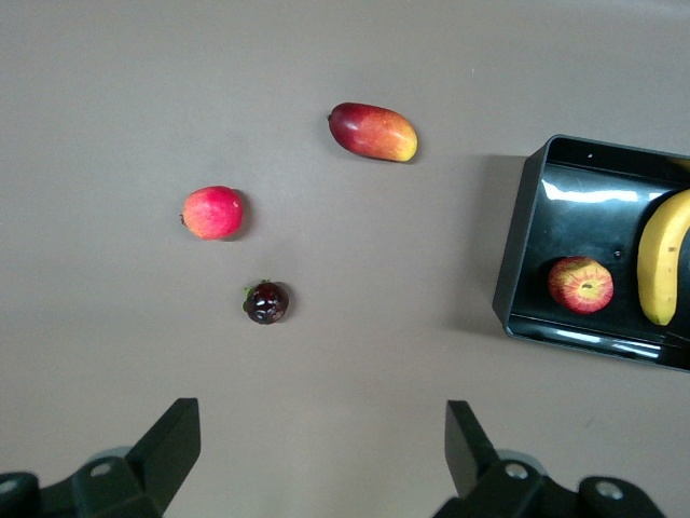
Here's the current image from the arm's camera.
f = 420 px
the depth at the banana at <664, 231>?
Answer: Roughly 20.5 inches
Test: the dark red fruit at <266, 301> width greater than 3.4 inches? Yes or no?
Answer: No
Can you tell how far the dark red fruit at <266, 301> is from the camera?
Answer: Roughly 22.8 inches
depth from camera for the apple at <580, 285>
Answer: Roughly 20.3 inches
